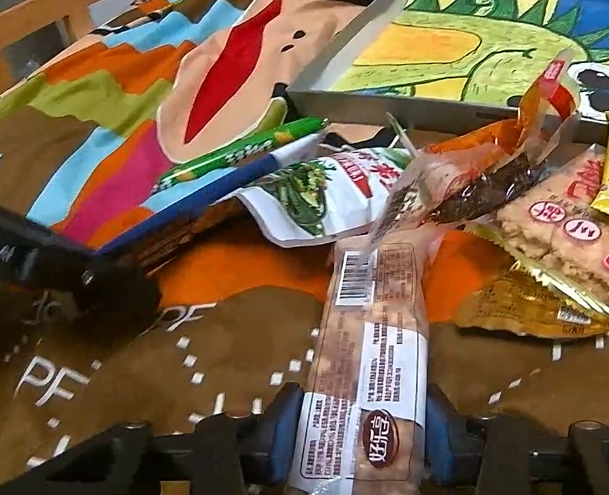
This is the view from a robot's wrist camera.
Relative to the camera, the rice-cake pack at x=591, y=245 sits at a depth of 16 centimetres.
From the lens, the white pouch picturing greens at x=324, y=197 is about 23 centimetres away.
distance from the spot at pixel x=370, y=359 to the gold wrapper at x=534, y=311 is roughly 8 centimetres
In camera coordinates, the gold wrapper at x=534, y=311 has a depth of 16 centimetres.
In camera coordinates, the spot at pixel x=370, y=359 has a depth of 13 centimetres.
The rice-cake pack at x=591, y=245 and the white pouch picturing greens at x=324, y=197 sit about 12 centimetres from each other.
